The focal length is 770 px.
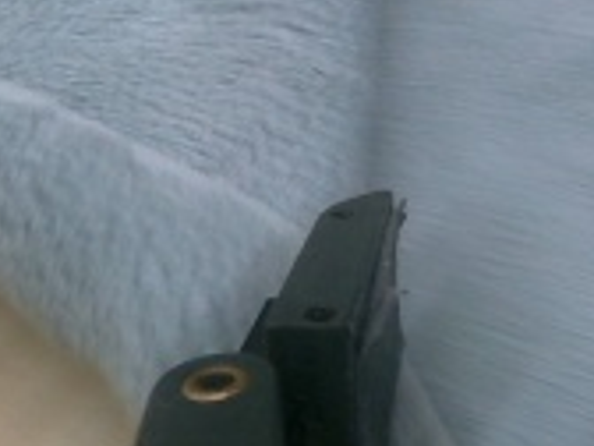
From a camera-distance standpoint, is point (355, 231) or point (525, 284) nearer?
point (355, 231)

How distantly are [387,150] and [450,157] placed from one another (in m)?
0.015

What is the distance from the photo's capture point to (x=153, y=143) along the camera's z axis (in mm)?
175

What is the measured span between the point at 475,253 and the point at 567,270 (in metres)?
0.020

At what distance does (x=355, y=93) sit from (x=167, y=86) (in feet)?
0.140

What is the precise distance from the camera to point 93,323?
0.414 feet

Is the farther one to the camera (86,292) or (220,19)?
(220,19)

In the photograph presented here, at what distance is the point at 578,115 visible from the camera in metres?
0.181

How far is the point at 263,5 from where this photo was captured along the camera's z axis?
0.194m

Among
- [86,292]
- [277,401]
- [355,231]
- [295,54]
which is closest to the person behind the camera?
[277,401]

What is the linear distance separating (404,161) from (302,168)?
0.087 ft

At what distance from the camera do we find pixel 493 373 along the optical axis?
0.147 meters

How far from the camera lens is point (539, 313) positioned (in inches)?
6.06

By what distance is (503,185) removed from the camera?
171 millimetres

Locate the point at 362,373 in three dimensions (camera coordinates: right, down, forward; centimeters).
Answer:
(0.7, 1.5, 7.7)

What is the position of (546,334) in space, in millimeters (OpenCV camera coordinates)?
(50, 23, 150)

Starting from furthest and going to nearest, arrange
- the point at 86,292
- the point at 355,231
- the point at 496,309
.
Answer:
the point at 496,309 → the point at 86,292 → the point at 355,231

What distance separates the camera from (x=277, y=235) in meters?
0.138

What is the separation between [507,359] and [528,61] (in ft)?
0.265

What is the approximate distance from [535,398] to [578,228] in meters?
0.041

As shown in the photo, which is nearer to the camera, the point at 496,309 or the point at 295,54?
the point at 496,309

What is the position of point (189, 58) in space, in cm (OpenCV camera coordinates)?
(-2.4, -3.9, 18.8)

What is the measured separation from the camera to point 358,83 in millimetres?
182
